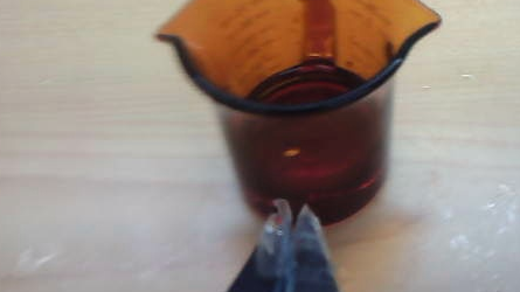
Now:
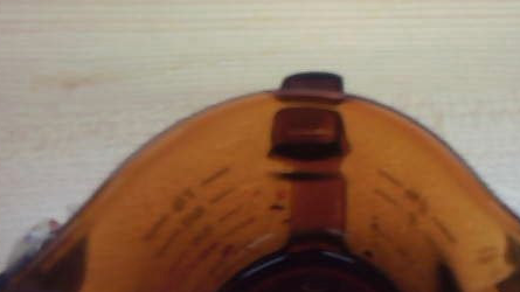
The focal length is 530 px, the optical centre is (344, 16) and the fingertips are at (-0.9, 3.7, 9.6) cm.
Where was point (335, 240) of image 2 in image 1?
[329, 62]
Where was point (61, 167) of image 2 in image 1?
[144, 42]
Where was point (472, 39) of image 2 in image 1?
out of view
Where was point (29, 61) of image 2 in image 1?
out of view
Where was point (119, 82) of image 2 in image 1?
out of view
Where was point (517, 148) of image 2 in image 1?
[458, 28]
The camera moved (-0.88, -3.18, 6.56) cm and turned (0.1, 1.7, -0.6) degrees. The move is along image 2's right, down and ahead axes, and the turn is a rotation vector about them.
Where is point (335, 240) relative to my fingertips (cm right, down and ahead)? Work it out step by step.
Match in image 1: (329, 62)
Lens distortion: small
With the camera's turn undone = (329, 62) rotated by (-0.1, -1.7, 0.6) degrees = (313, 63)
Disparity in y = 63 − 240 = -177 px
Pixels from centre = 63 − 16 = 47 px
Depth = (focal length × move down − pixels from centre × move ahead) / disparity = (530 × (-3.18) − 47 × 6.56) / (-177) = (-1685.4 − 308.32) / (-177) = -1993.72 / (-177) = 11.3 cm
Right of the camera = (x − centre x) × depth / focal length = (335 − 344) × 11.3 / 530 = -0.2 cm
Down from the camera = (y − centre y) × depth / focal length = (240 − 16) × 11.3 / 530 = 4.8 cm
From the fingertips = (right, down, depth) − fingertips = (-0.2, 4.8, 11.3) − (-0.9, 3.7, 9.6) = (0.7, 1.1, 1.7) cm
Between the fingers? maybe
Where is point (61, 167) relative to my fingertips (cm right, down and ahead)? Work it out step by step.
Match in image 1: (144, 42)
Lens distortion: small
With the camera's turn undone = (144, 42) rotated by (-0.1, -1.7, 0.6) degrees = (126, 41)
Disparity in y = 41 − 167 = -126 px
Pixels from centre = 41 − 16 = 25 px
Depth = (focal length × move down − pixels from centre × move ahead) / disparity = (530 × (-3.18) − 25 × 6.56) / (-126) = (-1685.4 − 164) / (-126) = -1849.4 / (-126) = 14.7 cm
Right of the camera = (x − centre x) × depth / focal length = (61 − 344) × 14.7 / 530 = -7.8 cm
Down from the camera = (y − centre y) × depth / focal length = (167 − 16) × 14.7 / 530 = 4.2 cm
From the fingertips = (right, down, depth) − fingertips = (-7.8, 4.2, 14.7) − (-0.9, 3.7, 9.6) = (-6.9, 0.5, 5.1) cm
Between the fingers? no
